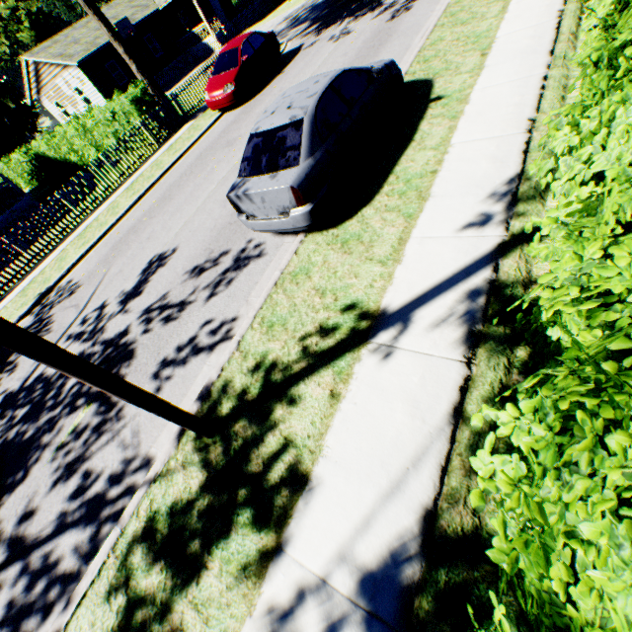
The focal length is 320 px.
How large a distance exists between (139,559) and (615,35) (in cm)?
601

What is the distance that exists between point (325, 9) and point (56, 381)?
76.8 feet

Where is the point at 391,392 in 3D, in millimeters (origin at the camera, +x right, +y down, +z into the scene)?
(790, 800, 3303)

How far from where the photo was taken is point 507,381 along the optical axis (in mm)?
2975

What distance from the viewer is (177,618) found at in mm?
2898

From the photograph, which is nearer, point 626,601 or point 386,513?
point 626,601

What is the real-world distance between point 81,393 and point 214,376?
3.27 m

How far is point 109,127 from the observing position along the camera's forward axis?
641 inches

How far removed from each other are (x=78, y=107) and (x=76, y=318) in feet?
108

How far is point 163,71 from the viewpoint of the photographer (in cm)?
3028

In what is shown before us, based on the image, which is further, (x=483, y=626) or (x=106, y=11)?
(x=106, y=11)

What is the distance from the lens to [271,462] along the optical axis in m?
3.40

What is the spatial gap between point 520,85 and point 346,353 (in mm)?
5819

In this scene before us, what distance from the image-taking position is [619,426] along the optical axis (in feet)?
3.50

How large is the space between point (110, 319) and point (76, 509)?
404cm

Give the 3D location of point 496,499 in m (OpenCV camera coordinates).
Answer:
(1.44, 1.47, 2.53)

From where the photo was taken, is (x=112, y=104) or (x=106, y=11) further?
(x=106, y=11)

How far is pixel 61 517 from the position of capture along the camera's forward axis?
14.2 ft

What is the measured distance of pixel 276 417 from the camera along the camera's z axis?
12.2 feet

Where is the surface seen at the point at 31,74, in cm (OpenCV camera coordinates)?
(-2547, -2158, 2825)

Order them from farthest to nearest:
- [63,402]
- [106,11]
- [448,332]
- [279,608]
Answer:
[106,11]
[63,402]
[448,332]
[279,608]

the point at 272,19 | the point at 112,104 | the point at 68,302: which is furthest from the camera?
the point at 272,19

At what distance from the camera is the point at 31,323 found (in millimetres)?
9039
